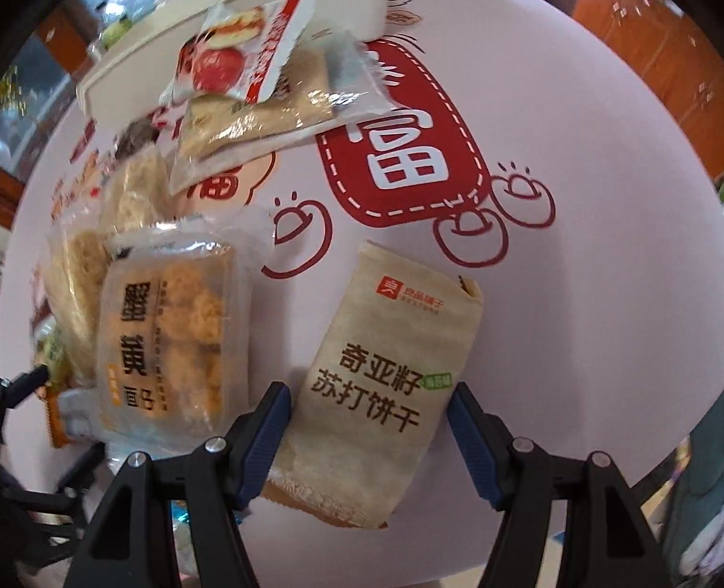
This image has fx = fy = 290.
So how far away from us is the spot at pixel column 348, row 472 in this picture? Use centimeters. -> Depth: 10.2 cm.
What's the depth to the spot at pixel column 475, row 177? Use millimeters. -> Depth: 145 mm.
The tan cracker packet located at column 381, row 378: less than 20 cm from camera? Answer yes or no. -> Yes.
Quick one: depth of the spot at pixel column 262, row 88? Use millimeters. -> It's 119 mm away.
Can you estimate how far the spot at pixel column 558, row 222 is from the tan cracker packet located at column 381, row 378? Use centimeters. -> Somewhere around 13.3 cm.
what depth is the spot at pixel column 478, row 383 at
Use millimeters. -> I'd say 119 mm.
